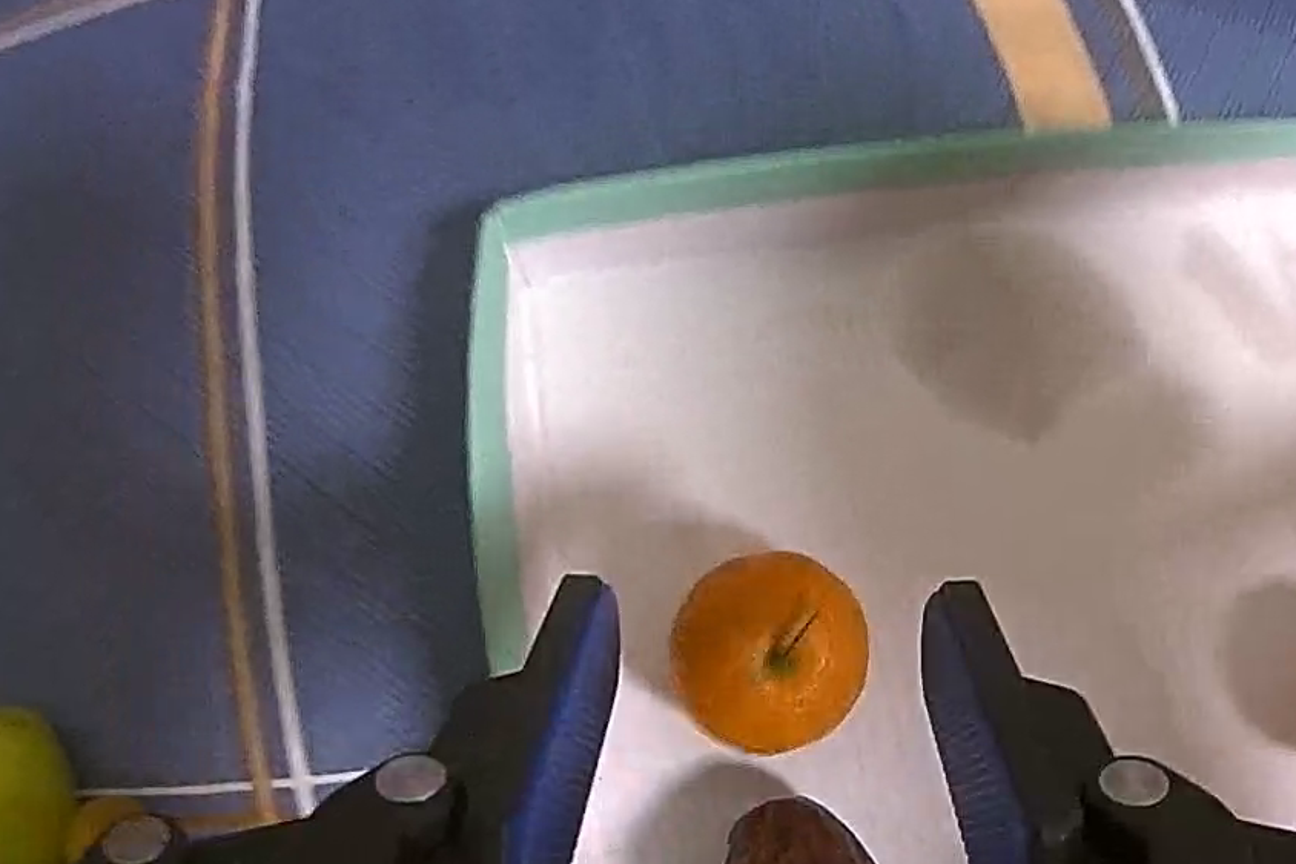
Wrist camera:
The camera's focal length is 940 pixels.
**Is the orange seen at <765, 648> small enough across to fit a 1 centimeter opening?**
No

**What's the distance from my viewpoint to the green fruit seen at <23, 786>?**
13.0 centimeters

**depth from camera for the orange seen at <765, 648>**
14.9 centimeters

